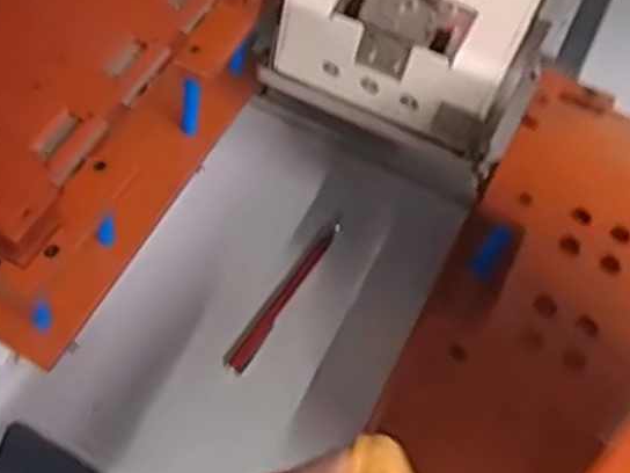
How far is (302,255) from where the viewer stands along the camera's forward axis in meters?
0.58

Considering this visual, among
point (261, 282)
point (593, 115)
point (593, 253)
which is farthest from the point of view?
point (261, 282)

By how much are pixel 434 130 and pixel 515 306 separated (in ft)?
0.41

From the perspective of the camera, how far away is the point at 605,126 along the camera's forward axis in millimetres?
499

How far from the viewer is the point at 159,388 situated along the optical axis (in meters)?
0.51

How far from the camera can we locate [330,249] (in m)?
0.58

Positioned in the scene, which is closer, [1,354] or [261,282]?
[1,354]

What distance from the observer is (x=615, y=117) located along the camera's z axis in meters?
0.50

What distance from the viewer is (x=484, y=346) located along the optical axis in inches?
16.36

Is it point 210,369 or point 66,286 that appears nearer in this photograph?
point 66,286

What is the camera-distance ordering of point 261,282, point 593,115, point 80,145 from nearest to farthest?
point 80,145, point 593,115, point 261,282

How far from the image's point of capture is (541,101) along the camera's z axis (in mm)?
492

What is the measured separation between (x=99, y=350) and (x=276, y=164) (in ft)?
0.62

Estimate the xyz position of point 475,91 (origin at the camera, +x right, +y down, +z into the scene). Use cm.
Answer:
(8.5, -8.1, 47.4)

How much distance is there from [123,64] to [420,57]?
0.17 m

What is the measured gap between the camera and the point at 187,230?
1.848 feet

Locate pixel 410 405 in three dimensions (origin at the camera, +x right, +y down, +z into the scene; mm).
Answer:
(40, 74, 397)

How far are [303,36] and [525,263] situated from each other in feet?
0.58

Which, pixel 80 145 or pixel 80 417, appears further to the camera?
pixel 80 417

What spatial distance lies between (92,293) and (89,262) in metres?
0.02

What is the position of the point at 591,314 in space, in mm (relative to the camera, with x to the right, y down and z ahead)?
(128, 35, 435)

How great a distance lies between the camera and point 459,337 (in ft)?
1.37

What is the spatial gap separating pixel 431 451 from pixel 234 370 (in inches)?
6.98
